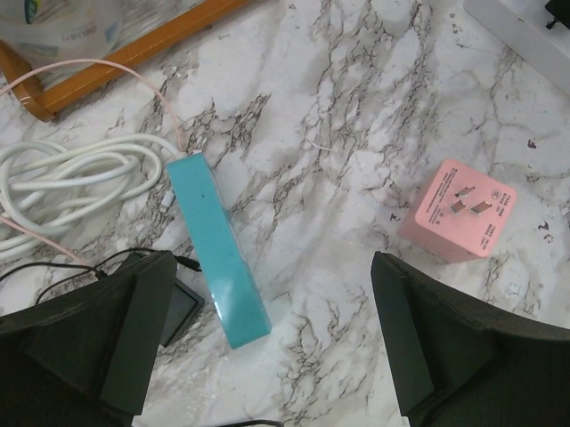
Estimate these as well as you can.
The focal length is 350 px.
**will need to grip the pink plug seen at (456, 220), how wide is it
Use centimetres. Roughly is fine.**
Close to 6 cm.

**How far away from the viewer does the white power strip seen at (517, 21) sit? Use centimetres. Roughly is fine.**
The depth is 33 cm.

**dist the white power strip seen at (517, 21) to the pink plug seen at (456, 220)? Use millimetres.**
Approximately 219 mm.

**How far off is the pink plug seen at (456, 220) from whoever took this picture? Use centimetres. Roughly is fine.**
26 cm or so.

